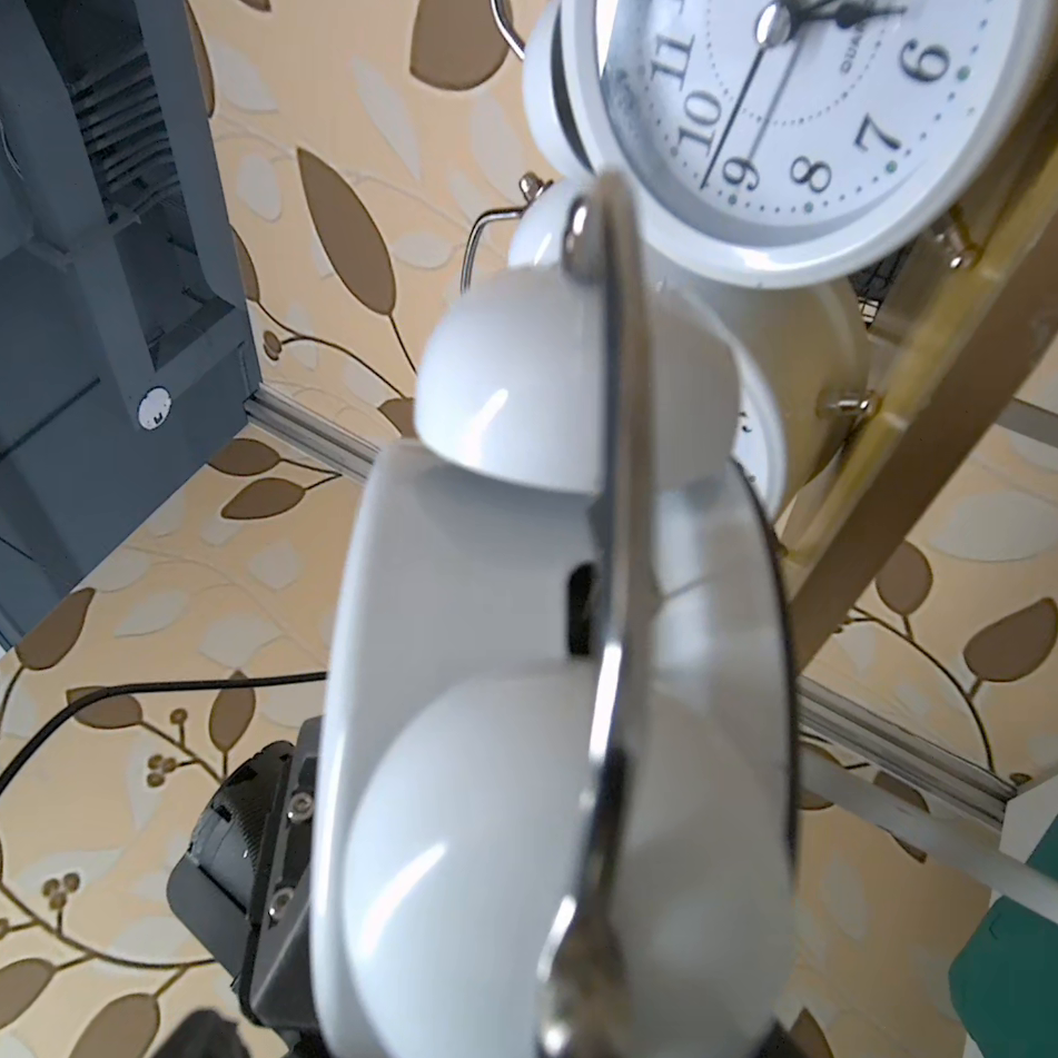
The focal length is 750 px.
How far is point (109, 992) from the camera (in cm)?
66.8
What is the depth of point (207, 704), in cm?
80.7
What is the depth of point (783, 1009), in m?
0.674
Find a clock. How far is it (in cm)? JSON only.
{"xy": [799, 105], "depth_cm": 13.5}
